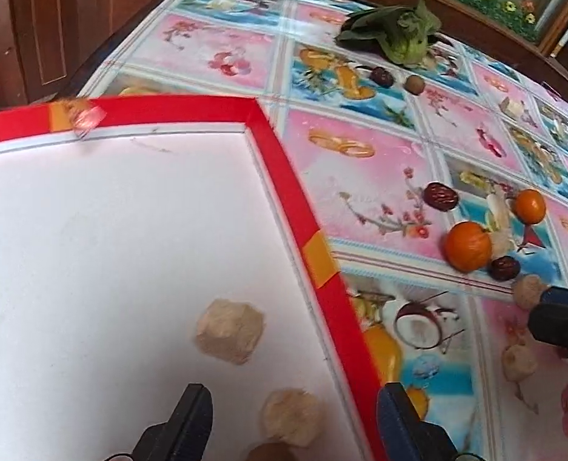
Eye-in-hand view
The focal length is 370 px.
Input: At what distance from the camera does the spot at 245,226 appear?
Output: approximately 20.7 centimetres
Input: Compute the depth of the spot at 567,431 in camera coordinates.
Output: approximately 17.9 centimetres
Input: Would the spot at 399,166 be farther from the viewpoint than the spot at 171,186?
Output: yes
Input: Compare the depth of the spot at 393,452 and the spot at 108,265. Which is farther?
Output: the spot at 108,265
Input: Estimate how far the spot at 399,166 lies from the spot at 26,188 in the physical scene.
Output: approximately 26.5 centimetres
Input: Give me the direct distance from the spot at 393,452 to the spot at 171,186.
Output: approximately 17.8 centimetres
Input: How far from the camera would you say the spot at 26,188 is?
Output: approximately 17.8 centimetres
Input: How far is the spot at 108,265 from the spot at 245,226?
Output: approximately 7.7 centimetres
